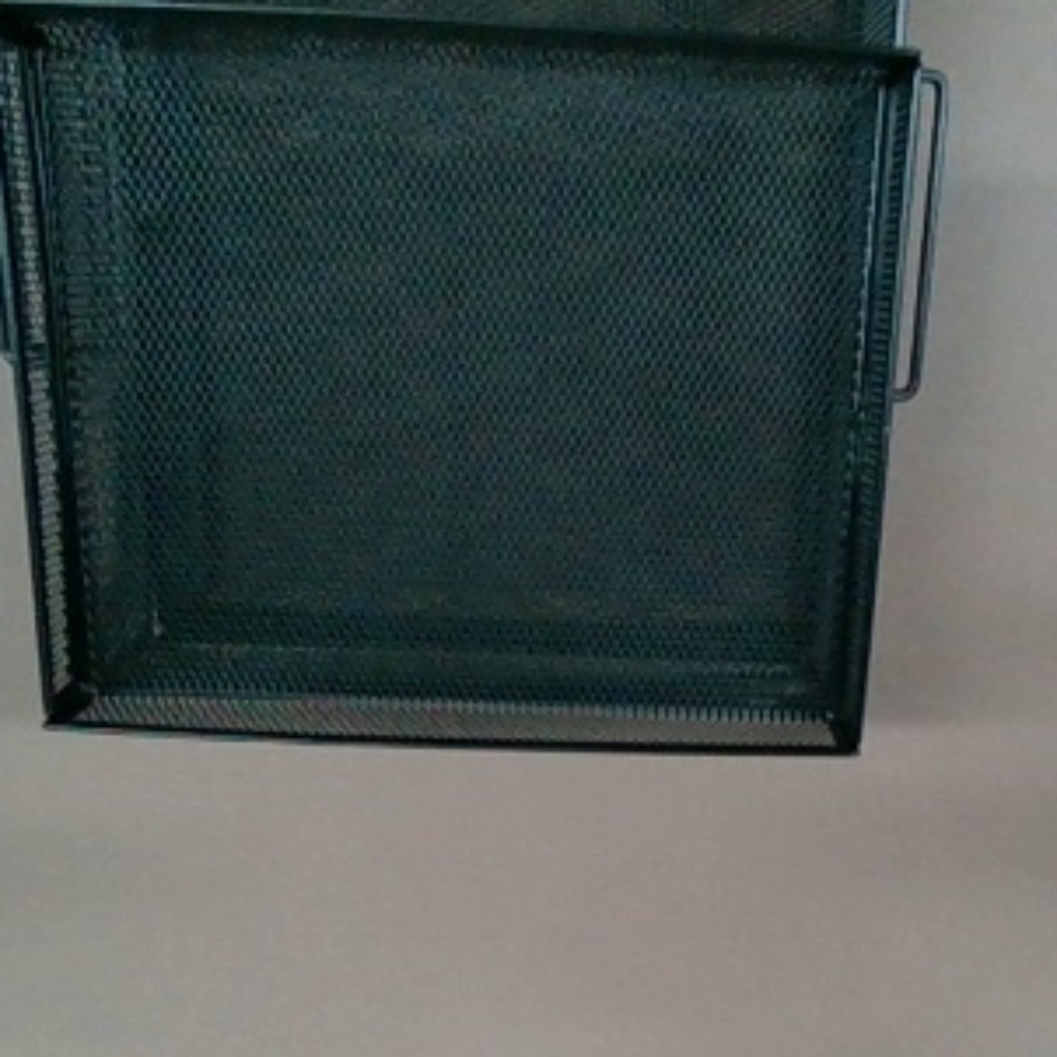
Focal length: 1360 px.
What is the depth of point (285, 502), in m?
0.50
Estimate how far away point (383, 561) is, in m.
0.52
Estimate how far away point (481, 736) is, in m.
0.41
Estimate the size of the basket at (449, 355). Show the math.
Real size ≈ 25.2 cm
Edge pixels: (15, 362), (889, 400)
Apparent size = √((889 − 15)² + (400 − 362)²) = 875 px
